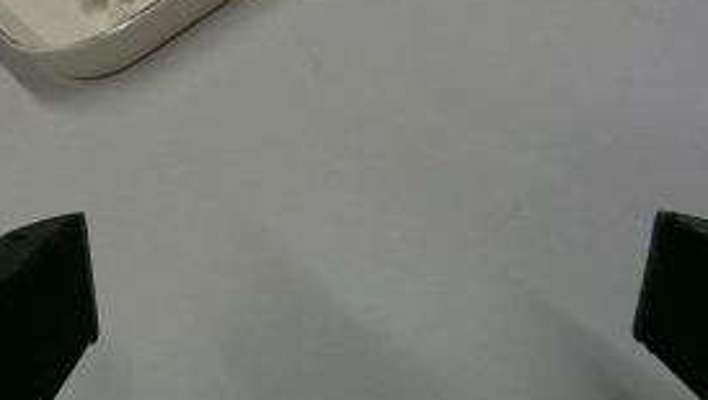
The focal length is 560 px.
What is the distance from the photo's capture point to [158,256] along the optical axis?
0.137 meters

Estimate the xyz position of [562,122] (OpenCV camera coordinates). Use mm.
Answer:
(53, -20, 149)

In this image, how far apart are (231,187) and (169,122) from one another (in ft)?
0.118

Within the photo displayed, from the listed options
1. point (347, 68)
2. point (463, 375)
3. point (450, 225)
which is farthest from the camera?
point (347, 68)

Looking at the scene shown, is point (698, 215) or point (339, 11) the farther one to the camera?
point (339, 11)

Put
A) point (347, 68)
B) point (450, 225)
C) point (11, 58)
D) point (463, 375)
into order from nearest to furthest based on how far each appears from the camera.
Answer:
point (463, 375), point (450, 225), point (347, 68), point (11, 58)

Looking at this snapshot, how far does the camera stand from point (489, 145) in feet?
0.482

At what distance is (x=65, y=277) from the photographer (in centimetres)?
7.7

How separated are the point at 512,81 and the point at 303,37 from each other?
68mm

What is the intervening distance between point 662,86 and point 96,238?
0.154 metres

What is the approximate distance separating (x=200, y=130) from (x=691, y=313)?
0.420ft

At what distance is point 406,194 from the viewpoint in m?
0.140

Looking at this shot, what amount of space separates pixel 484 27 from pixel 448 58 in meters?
0.018

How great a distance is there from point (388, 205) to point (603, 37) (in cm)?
8.5

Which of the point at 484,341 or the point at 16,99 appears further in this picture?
the point at 16,99

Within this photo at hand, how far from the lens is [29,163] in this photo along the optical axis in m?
0.163

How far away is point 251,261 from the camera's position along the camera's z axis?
0.438ft

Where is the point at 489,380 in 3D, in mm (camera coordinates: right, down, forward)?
(26, 35, 111)

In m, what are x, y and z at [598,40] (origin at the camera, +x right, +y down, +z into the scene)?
(0.070, -0.046, 0.167)

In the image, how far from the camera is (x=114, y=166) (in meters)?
0.158

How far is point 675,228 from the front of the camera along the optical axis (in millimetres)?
83

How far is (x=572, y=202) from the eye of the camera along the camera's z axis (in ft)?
0.440

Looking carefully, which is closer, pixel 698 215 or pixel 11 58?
pixel 698 215
